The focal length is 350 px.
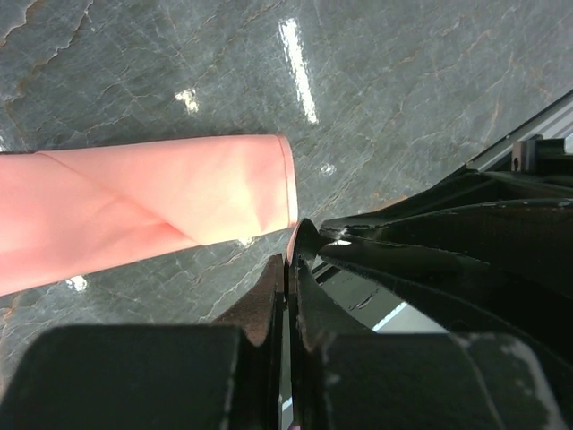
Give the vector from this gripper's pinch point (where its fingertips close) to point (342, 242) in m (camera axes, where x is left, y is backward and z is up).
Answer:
(-0.026, -0.017, 0.006)

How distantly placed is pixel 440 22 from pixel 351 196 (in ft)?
0.725

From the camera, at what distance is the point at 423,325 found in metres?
0.542

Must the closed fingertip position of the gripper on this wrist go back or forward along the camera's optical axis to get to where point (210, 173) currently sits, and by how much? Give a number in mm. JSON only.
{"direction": "forward", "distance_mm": 117}

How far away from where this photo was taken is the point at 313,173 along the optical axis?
347 millimetres

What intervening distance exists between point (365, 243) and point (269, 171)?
0.148 m

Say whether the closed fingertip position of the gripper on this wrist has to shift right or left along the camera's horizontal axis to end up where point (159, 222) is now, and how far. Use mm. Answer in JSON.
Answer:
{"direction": "left", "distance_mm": 94}

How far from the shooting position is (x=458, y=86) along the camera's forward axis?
43.8 centimetres

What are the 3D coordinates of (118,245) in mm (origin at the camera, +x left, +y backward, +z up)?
(121, -245, -21)

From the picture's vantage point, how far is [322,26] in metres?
0.309

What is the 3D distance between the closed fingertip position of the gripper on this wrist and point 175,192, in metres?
0.137

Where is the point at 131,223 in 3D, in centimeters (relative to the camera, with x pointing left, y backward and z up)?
(11.3, -24.6, -0.5)

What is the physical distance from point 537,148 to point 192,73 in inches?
8.82

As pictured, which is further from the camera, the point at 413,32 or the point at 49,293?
the point at 413,32

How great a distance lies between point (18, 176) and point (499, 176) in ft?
0.837

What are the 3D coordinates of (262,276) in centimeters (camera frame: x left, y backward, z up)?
(1.0, -11.7, -2.0)

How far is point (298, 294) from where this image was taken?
9.9cm

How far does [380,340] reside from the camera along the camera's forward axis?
0.034 metres

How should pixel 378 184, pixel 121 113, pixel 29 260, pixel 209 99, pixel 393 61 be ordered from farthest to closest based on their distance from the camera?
pixel 378 184 → pixel 393 61 → pixel 209 99 → pixel 121 113 → pixel 29 260

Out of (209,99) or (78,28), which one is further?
(209,99)

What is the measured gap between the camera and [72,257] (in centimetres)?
22.8

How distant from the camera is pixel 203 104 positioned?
27.0 centimetres

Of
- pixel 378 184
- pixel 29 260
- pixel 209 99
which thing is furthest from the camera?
pixel 378 184

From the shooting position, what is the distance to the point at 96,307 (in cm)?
26.6

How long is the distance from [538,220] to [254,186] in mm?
222

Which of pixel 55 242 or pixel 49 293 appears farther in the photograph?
pixel 49 293

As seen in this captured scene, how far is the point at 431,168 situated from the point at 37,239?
420 mm
